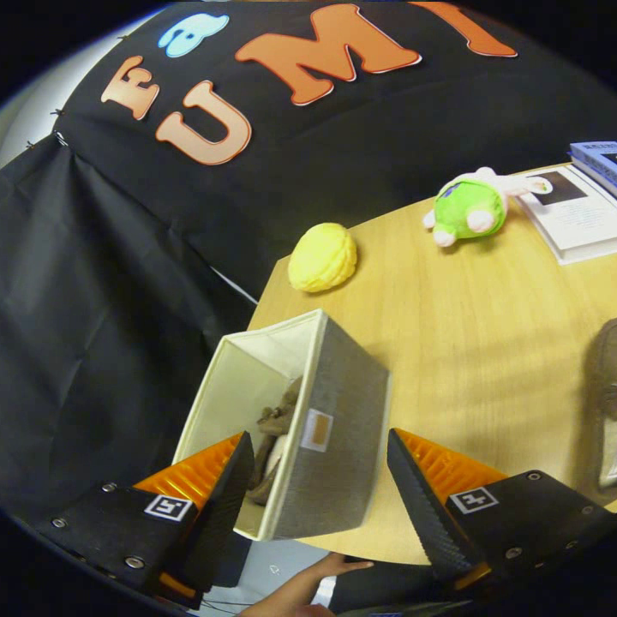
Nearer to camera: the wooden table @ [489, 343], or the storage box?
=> storage box
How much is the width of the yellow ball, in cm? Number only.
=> 15.3
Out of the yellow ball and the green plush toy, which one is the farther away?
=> yellow ball
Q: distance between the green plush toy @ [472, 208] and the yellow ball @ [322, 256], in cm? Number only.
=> 30.6
